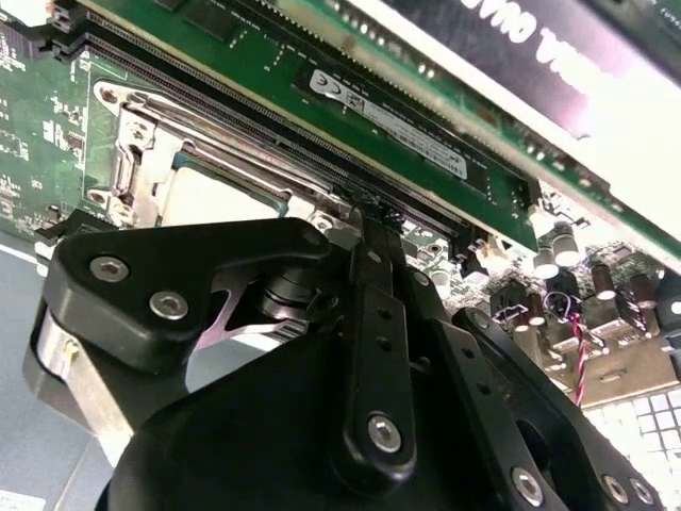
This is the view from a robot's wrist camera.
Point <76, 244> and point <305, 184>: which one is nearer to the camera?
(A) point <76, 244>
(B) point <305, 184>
(A) point <76, 244>
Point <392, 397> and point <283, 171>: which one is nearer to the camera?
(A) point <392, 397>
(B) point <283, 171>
(A) point <392, 397>
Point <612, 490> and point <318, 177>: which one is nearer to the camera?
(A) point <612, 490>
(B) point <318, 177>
(A) point <612, 490>
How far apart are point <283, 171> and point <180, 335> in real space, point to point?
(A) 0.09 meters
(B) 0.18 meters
(A) 0.09 meters
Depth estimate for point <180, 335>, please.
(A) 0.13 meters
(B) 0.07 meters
(B) 0.07 meters
